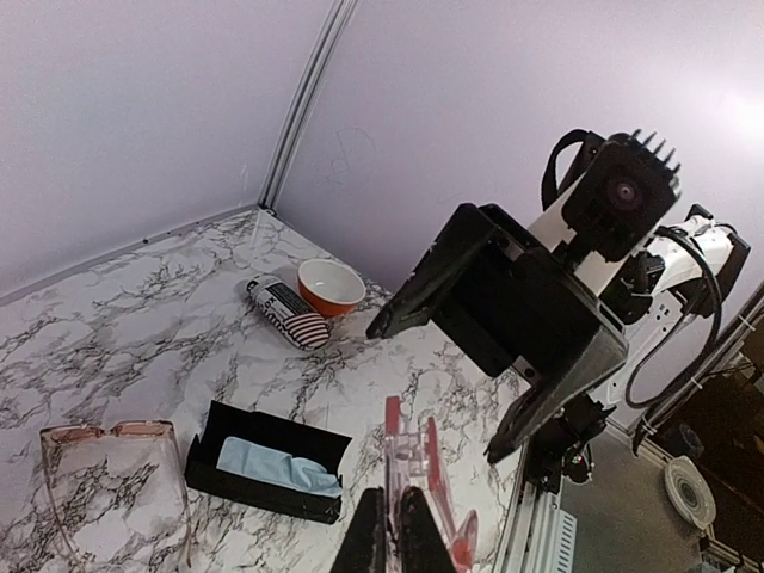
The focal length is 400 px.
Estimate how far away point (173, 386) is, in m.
0.433
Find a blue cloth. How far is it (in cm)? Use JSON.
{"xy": [277, 467], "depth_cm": 40.2}
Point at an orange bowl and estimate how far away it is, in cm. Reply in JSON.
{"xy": [332, 285], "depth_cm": 70.0}
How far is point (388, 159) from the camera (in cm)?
79.0
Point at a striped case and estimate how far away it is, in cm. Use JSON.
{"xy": [288, 313], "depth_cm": 57.6}
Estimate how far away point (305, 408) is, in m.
0.499
